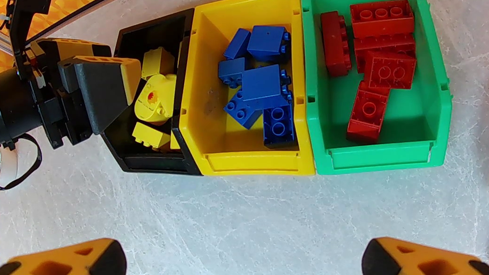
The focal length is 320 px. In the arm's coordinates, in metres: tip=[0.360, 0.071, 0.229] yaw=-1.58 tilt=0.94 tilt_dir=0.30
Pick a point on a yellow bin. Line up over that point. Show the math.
Yellow bin: pixel (198, 122)
Where the gripper would land: (327, 228)
Gap right in the picture: about -0.112 m
Gap up in the picture: about 0.109 m
Picture right, in the arm's axes = (cos(yaw), sin(yaw)) = (cos(-1.58), sin(-1.58)) = (-0.009, -1.000)
Picture up, in the arm's axes = (-sin(yaw), cos(yaw)) = (1.000, -0.009)
Move = gap right * picture right + gap up * picture up = -0.112 * (-0.009, -1.000) + 0.109 * (1.000, -0.009) = (0.110, 0.111) m
Target = tip + move = (0.360, 0.071) + (0.110, 0.111) = (0.470, 0.182) m
Length of the move = sqrt(0.110^2 + 0.111^2) = 0.156 m
Lined up to begin with (within 0.02 m)? 0.156 >= 0.02, so no
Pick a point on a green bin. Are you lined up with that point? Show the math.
Green bin: pixel (427, 130)
Where the gripper would land: (327, 228)
Gap right in the picture: about 0.108 m
Gap up in the picture: about 0.079 m
Picture right, in the arm's axes = (cos(yaw), sin(yaw)) = (cos(-1.58), sin(-1.58)) = (-0.009, -1.000)
Picture up, in the arm's axes = (-sin(yaw), cos(yaw)) = (1.000, -0.009)
Move = gap right * picture right + gap up * picture up = 0.108 * (-0.009, -1.000) + 0.079 * (1.000, -0.009) = (0.078, -0.109) m
Target = tip + move = (0.360, 0.071) + (0.078, -0.109) = (0.438, -0.038) m
Length of the move = sqrt(0.078^2 + (-0.109)^2) = 0.134 m
Lined up (within 0.02 m)? 0.134 >= 0.02, so no
